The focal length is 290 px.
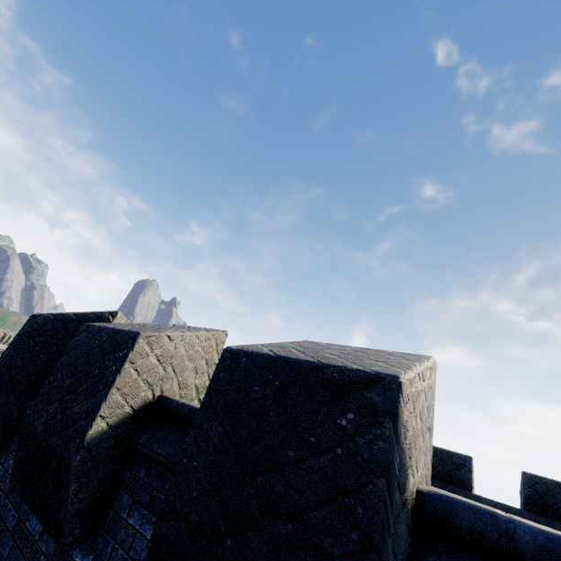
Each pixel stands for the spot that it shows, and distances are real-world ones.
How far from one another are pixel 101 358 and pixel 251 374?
2.01 metres

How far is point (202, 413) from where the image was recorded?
2034 mm

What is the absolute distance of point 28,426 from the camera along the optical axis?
3104mm

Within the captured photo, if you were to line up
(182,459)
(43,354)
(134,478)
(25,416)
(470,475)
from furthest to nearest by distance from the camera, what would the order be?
(470,475), (43,354), (25,416), (134,478), (182,459)

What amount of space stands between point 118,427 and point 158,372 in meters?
0.60

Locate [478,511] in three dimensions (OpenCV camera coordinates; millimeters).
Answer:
(1038, 1227, 1523)

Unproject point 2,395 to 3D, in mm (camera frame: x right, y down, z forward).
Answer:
(-4121, 1747, 4277)

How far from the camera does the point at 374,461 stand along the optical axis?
4.54 ft

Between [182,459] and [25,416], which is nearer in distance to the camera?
[182,459]

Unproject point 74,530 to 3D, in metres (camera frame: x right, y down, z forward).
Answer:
(-1.76, 2.17, 2.48)

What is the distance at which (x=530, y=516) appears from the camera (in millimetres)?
7829

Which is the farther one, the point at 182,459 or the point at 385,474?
the point at 182,459

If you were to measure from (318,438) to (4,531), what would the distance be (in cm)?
410

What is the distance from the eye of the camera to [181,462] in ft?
6.26

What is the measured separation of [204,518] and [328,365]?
1116 millimetres

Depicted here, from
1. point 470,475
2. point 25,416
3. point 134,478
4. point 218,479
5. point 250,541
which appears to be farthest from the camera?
point 470,475

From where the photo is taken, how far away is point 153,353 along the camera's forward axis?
310 centimetres

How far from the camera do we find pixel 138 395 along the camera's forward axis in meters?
2.96

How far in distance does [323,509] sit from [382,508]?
0.92 feet

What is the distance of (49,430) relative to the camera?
285cm

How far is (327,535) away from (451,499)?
31.5 inches

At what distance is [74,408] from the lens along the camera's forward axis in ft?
9.28

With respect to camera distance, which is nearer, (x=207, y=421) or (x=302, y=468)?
(x=302, y=468)
